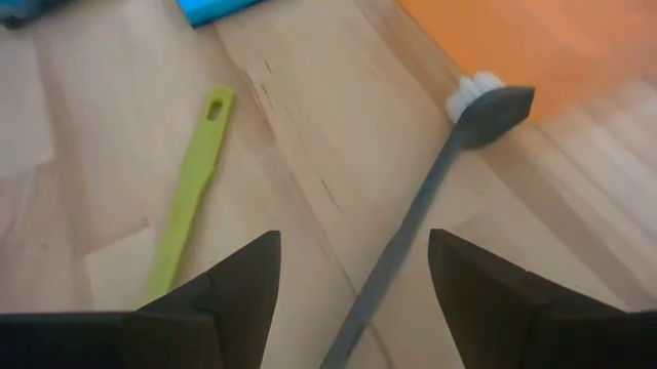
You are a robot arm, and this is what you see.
1. How far should the hand move laterally to line up with the black brush seen at (431, 195)? Give it in centimeters. Roughly is fine.
5cm to the right
2. How far past the fingertips, in the pointing direction, is the black brush seen at (431, 195)? Give it in centimeters. Roughly is fine.
9cm
